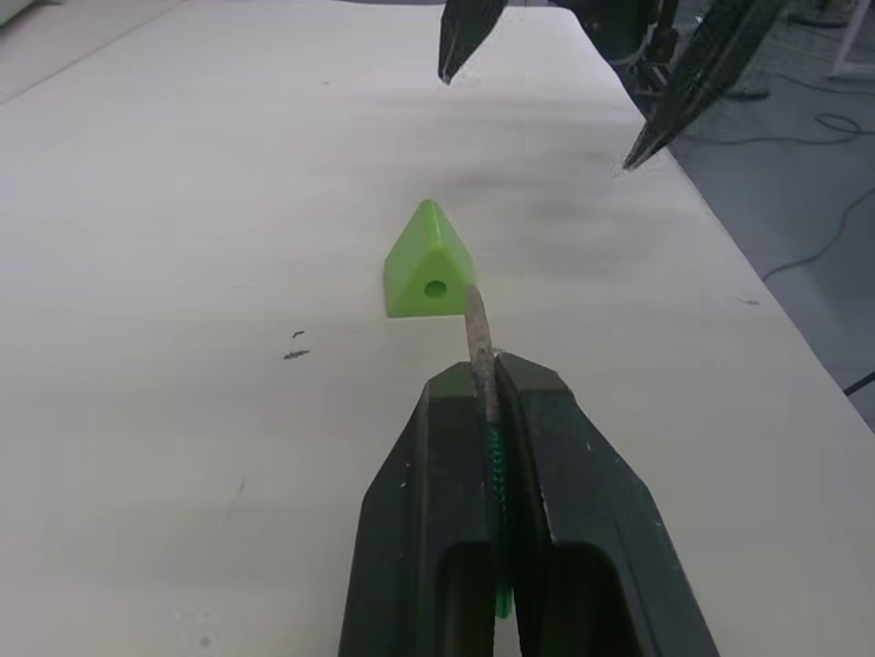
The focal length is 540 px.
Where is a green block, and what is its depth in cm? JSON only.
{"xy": [429, 267], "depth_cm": 17.0}
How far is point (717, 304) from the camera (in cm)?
18.9
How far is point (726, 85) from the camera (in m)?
0.155
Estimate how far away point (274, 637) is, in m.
0.105
